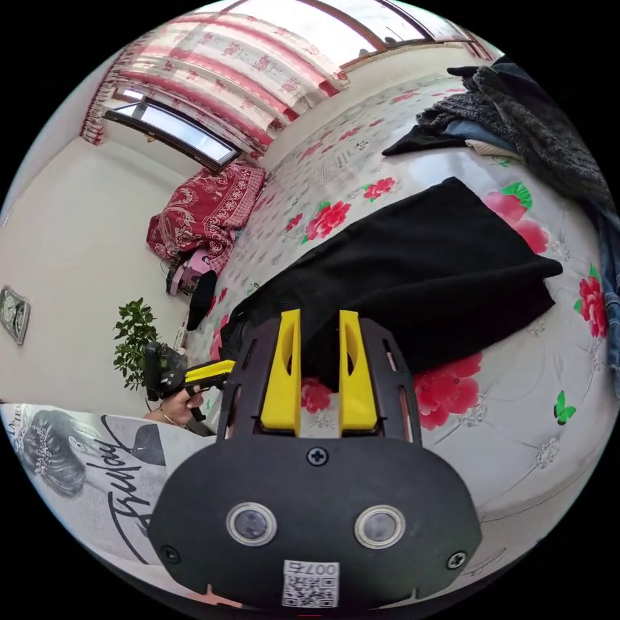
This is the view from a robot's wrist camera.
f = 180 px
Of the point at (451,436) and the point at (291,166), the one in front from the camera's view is the point at (451,436).
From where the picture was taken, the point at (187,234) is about 88.9 cm away.
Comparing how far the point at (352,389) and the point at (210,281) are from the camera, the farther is the point at (210,281).
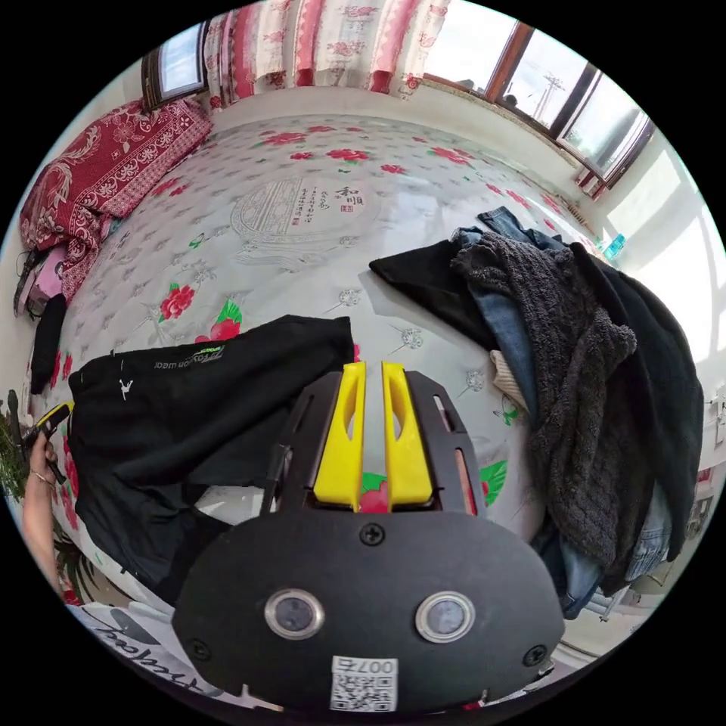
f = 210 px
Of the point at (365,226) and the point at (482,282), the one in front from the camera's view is the point at (482,282).
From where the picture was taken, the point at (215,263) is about 31.7 cm away.
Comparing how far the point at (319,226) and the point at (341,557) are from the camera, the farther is the point at (319,226).
